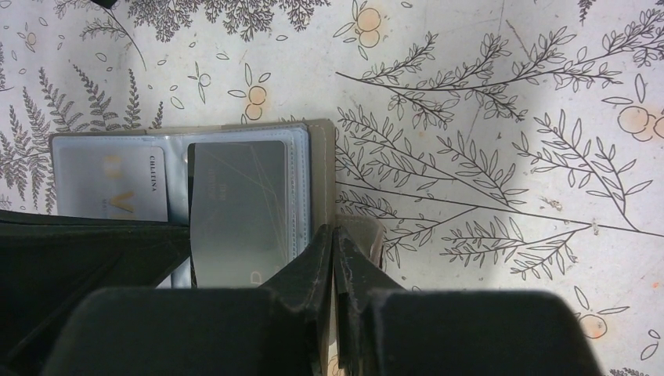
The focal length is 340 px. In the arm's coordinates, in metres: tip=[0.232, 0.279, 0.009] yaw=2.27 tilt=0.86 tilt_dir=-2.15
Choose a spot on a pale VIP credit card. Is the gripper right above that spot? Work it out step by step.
Pale VIP credit card: at (109, 176)
Where the gripper would land: (337, 231)
Gap right in the picture ≈ -0.114 m
Gap up in the picture ≈ 0.026 m
Picture right, in the arm's axes = (cos(yaw), sin(yaw)) = (cos(2.27), sin(2.27)) = (-0.644, 0.765)
Picture up, in the arm's axes = (-sin(yaw), cos(yaw)) = (-0.765, -0.644)
Move = gap right × picture right + gap up × picture up = -0.114 × (-0.644, 0.765) + 0.026 × (-0.765, -0.644) = (0.054, -0.104) m
Target = tip + move = (0.232, 0.279) + (0.054, -0.104) = (0.286, 0.175) m
Distance to move = √(0.054² + (-0.104)²) = 0.117 m
Lined up (within 0.02 m)? 0.117 ≥ 0.02, so no
